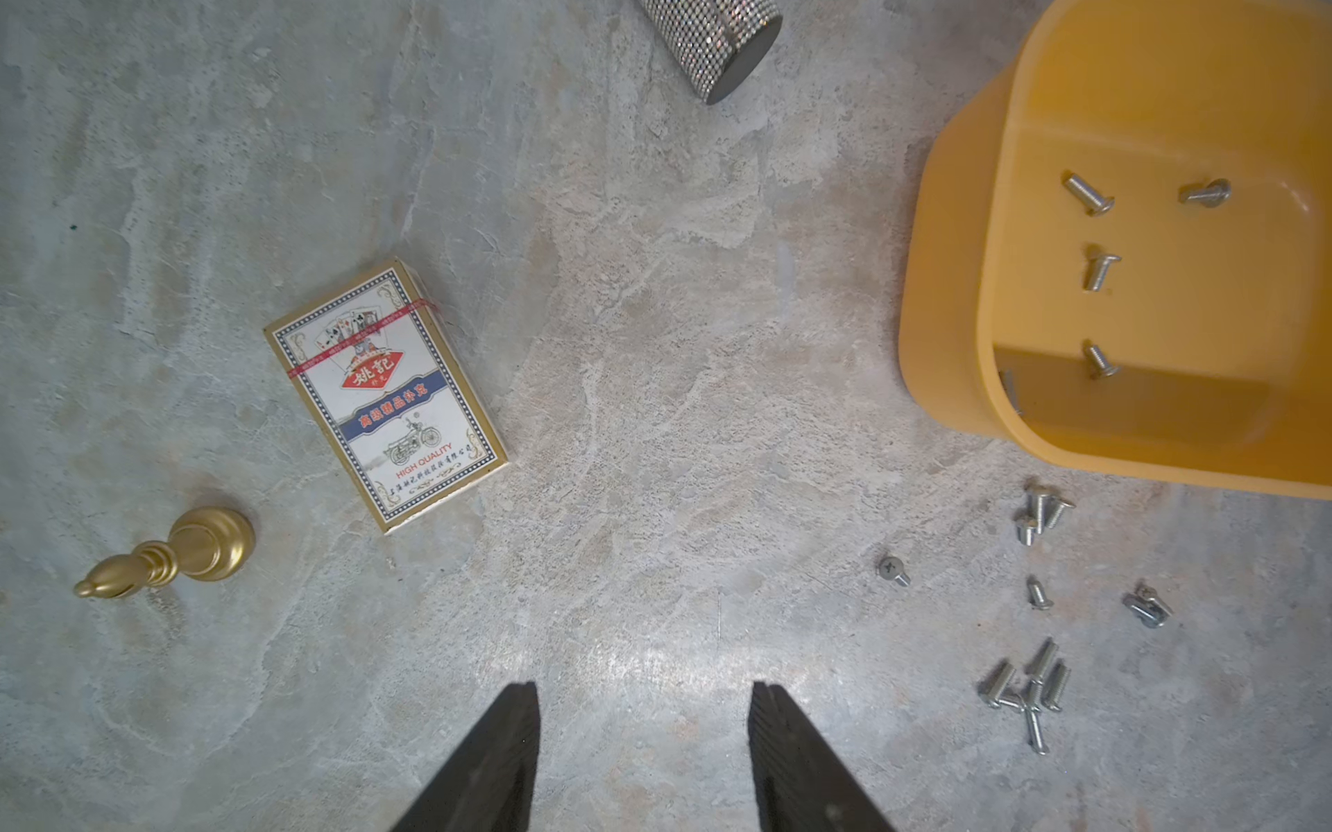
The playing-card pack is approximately 0.057 m in width.
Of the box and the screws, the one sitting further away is the screws.
